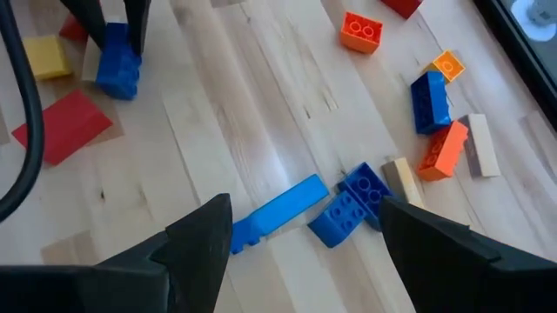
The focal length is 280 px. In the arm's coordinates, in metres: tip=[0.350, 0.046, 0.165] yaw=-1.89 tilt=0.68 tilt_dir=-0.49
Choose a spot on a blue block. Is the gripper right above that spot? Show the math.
Blue block: pixel (432, 117)
Spot straight below the gripper: (269, 229)
Offset right in the image ~ 0.173 m
Offset up in the image ~ 0.119 m
Image right, in the arm's axes = (cos(yaw), sin(yaw)) = (cos(-1.89), sin(-1.89)) = (-0.314, -0.949)
Image up, in the arm's axes = (-sin(yaw), cos(yaw)) = (0.949, -0.314)
Move = offset right * image right + offset up * image up = 0.173 * (-0.314, -0.949) + 0.119 * (0.949, -0.314) = (0.059, -0.202) m
New position = tip + move = (0.350, 0.046) + (0.059, -0.202) = (0.409, -0.156) m
Length of the move = sqrt(0.059**2 + (-0.202)**2) = 0.210 m
Lined up (within 0.02 m)? 0.210 >= 0.02, so no
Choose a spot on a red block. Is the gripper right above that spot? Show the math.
Red block: pixel (76, 121)
Spot straight below the gripper: (269, 229)
Offset right in the image ~ -0.171 m
Offset up in the image ~ 0.086 m
Image right, in the arm's axes = (cos(yaw), sin(yaw)) = (cos(-1.89), sin(-1.89)) = (-0.314, -0.949)
Image up, in the arm's axes = (-sin(yaw), cos(yaw)) = (0.949, -0.314)
Move = offset right * image right + offset up * image up = -0.171 * (-0.314, -0.949) + 0.086 * (0.949, -0.314) = (0.135, 0.135) m
New position = tip + move = (0.350, 0.046) + (0.135, 0.135) = (0.485, 0.181) m
Length of the move = sqrt(0.135**2 + 0.135**2) = 0.191 m
Lined up (within 0.02 m)? 0.191 >= 0.02, so no
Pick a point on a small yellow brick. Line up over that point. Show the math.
Small yellow brick: pixel (43, 47)
Spot straight below the gripper: (269, 229)
Offset right in the image ~ -0.216 m
Offset up in the image ~ 0.158 m
Image right, in the arm's axes = (cos(yaw), sin(yaw)) = (cos(-1.89), sin(-1.89)) = (-0.314, -0.949)
Image up, in the arm's axes = (-sin(yaw), cos(yaw)) = (0.949, -0.314)
Move = offset right * image right + offset up * image up = -0.216 * (-0.314, -0.949) + 0.158 * (0.949, -0.314) = (0.218, 0.155) m
New position = tip + move = (0.350, 0.046) + (0.218, 0.155) = (0.568, 0.201) m
Length of the move = sqrt(0.218**2 + 0.155**2) = 0.267 m
Lined up before moving (within 0.02 m)? 0.267 >= 0.02, so no
